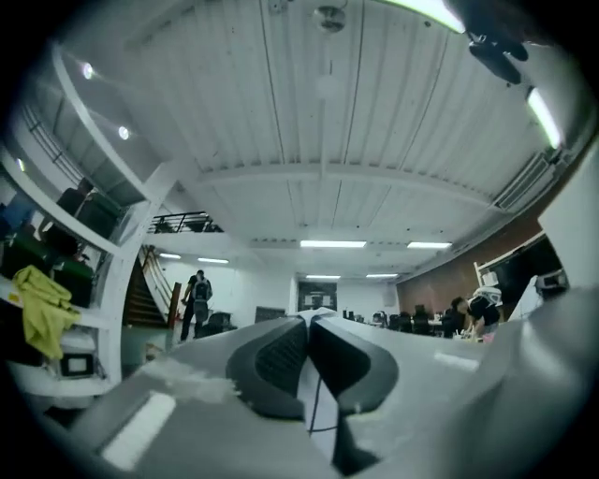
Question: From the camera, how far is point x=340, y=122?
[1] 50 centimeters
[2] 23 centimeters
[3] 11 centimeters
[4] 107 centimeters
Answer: 4

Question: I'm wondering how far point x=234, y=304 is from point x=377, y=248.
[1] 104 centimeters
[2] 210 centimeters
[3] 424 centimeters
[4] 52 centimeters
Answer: 3

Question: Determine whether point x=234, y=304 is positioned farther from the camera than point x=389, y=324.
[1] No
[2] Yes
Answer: 2

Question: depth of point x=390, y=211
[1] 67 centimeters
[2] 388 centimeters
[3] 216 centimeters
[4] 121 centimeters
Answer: 3

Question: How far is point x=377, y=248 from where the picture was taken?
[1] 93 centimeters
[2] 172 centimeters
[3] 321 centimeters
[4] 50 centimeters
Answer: 3

